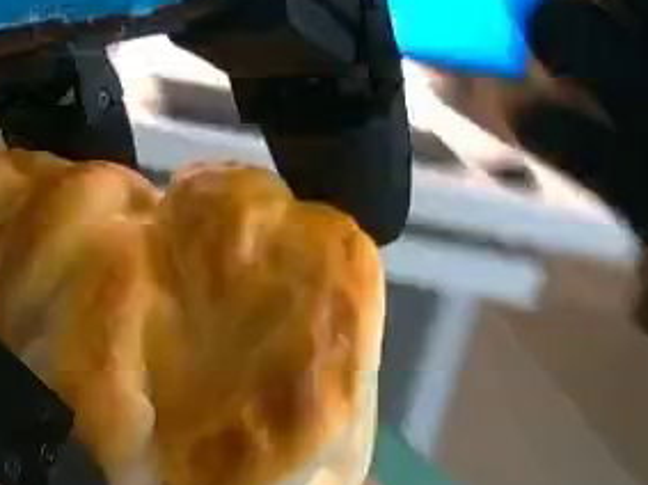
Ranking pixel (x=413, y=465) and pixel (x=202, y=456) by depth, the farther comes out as pixel (x=413, y=465).
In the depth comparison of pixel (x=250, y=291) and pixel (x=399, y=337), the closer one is pixel (x=250, y=291).
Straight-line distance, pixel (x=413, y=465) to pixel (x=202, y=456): 16 in.
